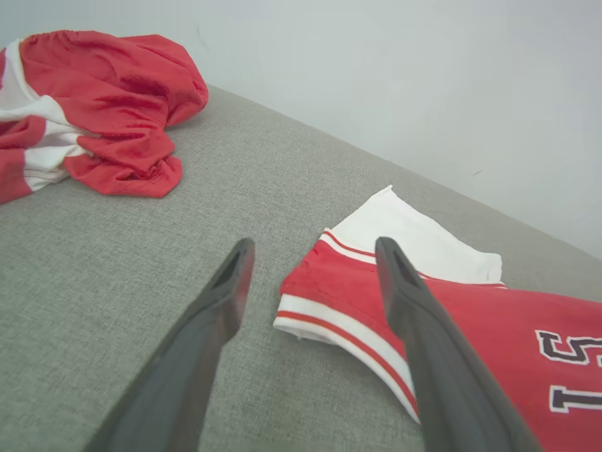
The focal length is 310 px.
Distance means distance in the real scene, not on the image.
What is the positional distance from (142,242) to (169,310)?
0.166 ft

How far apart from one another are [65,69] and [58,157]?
0.360 ft

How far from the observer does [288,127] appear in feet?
1.309

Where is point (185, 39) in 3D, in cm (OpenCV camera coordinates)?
(-21.2, -34.3, 57.8)

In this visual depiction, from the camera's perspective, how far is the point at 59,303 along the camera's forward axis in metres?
0.153

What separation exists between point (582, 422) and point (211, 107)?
16.46 inches

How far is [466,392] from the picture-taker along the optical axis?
5.7cm

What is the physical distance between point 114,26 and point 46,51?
42.5 cm

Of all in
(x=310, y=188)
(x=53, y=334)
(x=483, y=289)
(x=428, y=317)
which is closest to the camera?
(x=428, y=317)

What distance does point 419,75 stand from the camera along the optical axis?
1.752 feet

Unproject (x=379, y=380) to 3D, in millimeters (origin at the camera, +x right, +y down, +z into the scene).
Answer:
(45, 89, 171)

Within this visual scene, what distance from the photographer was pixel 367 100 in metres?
0.572

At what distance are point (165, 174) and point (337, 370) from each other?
181mm

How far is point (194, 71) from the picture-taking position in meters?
0.303

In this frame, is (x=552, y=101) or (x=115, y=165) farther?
(x=552, y=101)

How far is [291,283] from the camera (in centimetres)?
17.4

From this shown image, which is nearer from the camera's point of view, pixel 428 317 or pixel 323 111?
pixel 428 317

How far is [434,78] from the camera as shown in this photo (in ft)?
1.742

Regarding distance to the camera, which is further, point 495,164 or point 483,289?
point 495,164

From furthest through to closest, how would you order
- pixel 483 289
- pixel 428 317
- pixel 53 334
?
pixel 483 289, pixel 53 334, pixel 428 317

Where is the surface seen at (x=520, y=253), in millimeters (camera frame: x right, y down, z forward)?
(250, 31, 336)

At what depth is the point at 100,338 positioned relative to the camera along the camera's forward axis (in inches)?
5.79

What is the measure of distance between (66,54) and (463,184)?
0.638 m
